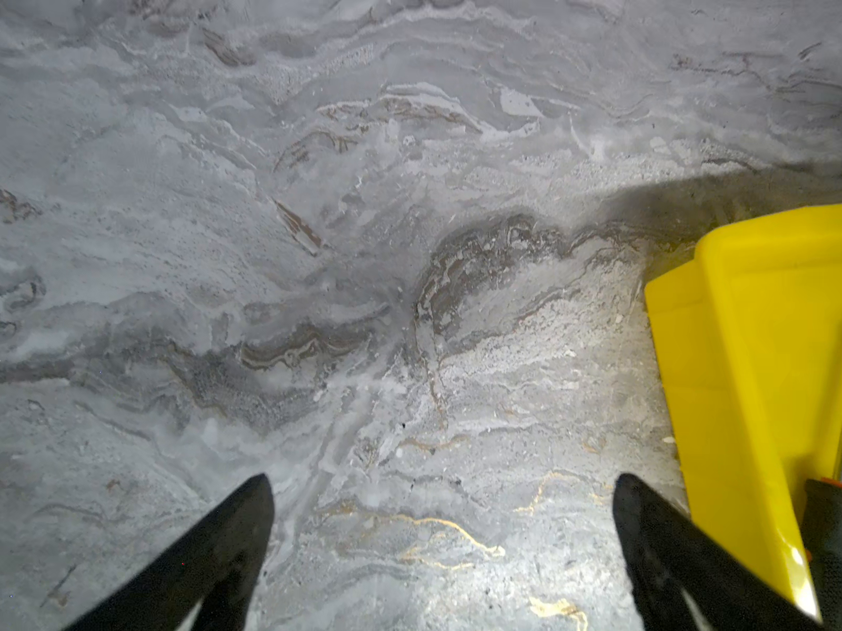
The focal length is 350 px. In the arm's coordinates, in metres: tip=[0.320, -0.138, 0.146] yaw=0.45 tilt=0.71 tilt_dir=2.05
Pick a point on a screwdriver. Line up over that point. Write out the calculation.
Screwdriver: pixel (834, 507)
Going straight down, the gripper lands at: (450, 441)
Gap right in the image ~ 0.214 m
Gap up in the image ~ -0.031 m
Image right, in the arm's axes = (cos(yaw), sin(yaw)) = (cos(0.45), sin(0.45)) = (0.900, 0.435)
Image up, in the arm's axes = (-sin(yaw), cos(yaw)) = (-0.435, 0.900)
Move = gap right * image right + gap up * image up = 0.214 * (0.900, 0.435) + (-0.031) * (-0.435, 0.900) = (0.206, 0.065) m
Goal = tip + move = (0.320, -0.138) + (0.206, 0.065) = (0.526, -0.073) m
Length of the move = sqrt(0.206**2 + 0.065**2) = 0.216 m
Lined up already (within 0.02 m)? 0.216 >= 0.02, so no
